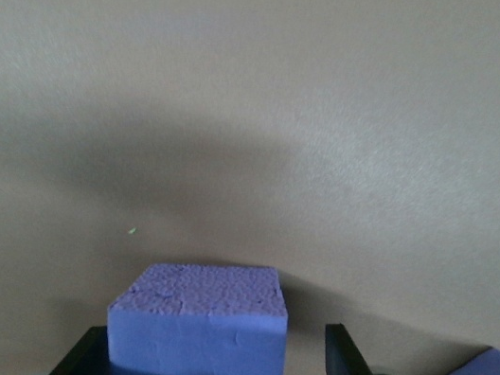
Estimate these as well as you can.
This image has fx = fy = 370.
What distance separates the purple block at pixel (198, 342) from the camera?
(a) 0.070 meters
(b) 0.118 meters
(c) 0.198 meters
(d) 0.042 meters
b
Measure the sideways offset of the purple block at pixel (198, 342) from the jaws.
0.004 meters to the left.
